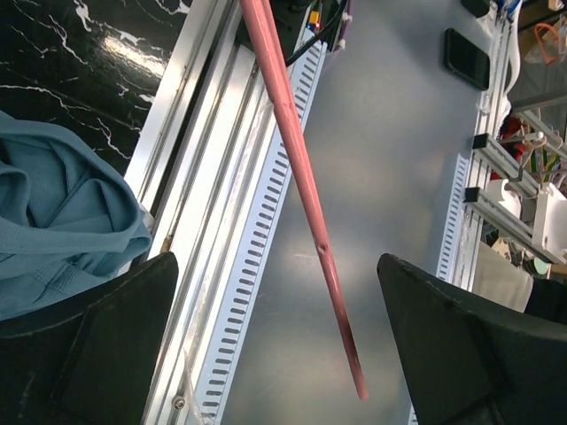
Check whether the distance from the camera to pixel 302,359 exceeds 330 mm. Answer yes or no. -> Yes.
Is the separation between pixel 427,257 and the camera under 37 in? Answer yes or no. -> Yes.
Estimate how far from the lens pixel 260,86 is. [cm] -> 39.7 cm.
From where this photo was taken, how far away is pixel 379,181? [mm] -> 509 mm.
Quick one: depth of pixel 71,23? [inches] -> 11.6 in.
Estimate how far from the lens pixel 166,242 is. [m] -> 0.340 m.
